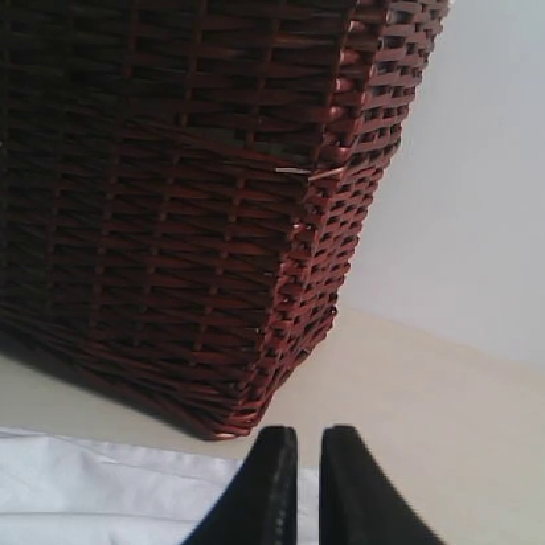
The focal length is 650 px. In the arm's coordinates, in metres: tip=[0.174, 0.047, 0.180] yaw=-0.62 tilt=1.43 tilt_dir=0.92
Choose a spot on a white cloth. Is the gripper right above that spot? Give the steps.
White cloth: at (19, 529)
Where the gripper would land: below the picture
Gap right in the picture ≈ -0.103 m
Gap up in the picture ≈ 0.149 m
Picture right, in the arm's axes = (cos(yaw), sin(yaw)) = (cos(-0.62), sin(-0.62)) = (0.814, -0.581)
Picture up, in the arm's axes = (-sin(yaw), cos(yaw)) = (0.581, 0.814)
Move = gap right · picture right + gap up · picture up = -0.103 · (0.814, -0.581) + 0.149 · (0.581, 0.814) = (0.003, 0.181) m
Goal = tip + move = (0.174, 0.047) + (0.003, 0.181) = (0.177, 0.228) m
Distance to move = √(0.003² + 0.181²) = 0.181 m
Lined up (within 0.02 m)? 0.181 ≥ 0.02, so no
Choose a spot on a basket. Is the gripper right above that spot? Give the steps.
Basket: at (159, 166)
Where the gripper would land: below the picture
Gap right in the picture ≈ -0.075 m
Gap up in the picture ≈ 0.293 m
Picture right, in the arm's axes = (cos(yaw), sin(yaw)) = (cos(-0.62), sin(-0.62)) = (0.814, -0.581)
Picture up, in the arm's axes = (-sin(yaw), cos(yaw)) = (0.581, 0.814)
Move = gap right · picture right + gap up · picture up = -0.075 · (0.814, -0.581) + 0.293 · (0.581, 0.814) = (0.109, 0.282) m
Goal = tip + move = (0.174, 0.047) + (0.109, 0.282) = (0.283, 0.329) m
Distance to move = √(0.109² + 0.282²) = 0.302 m
Lined up (within 0.02 m)? 0.302 ≥ 0.02, so no
